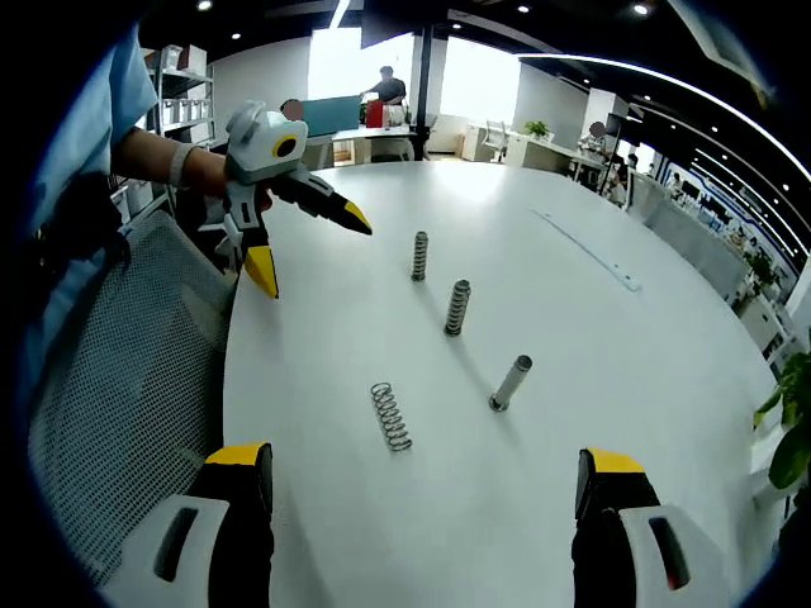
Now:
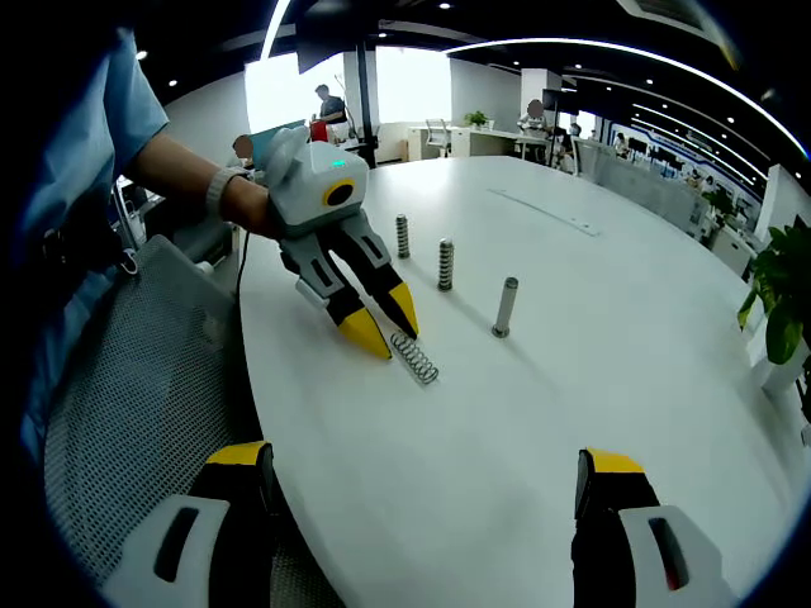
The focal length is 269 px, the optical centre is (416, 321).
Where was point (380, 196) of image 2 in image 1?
[415, 195]
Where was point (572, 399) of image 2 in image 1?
[550, 500]
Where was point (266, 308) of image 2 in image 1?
[258, 307]
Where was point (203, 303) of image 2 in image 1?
[196, 287]
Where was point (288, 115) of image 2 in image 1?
[347, 88]
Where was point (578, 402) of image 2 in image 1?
[556, 504]
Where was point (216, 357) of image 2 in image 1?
[198, 351]
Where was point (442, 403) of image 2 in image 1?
[407, 476]
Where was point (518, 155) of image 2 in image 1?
[572, 174]
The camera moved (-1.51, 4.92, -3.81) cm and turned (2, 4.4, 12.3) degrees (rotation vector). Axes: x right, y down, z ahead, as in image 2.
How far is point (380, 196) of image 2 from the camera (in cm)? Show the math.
Match in image 1: (415, 195)
Lens distortion: too large to triangulate
Depth ~ 56.0 cm
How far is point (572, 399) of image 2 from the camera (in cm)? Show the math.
Match in image 1: (550, 500)
Lens distortion: too large to triangulate
Depth ~ 18.9 cm
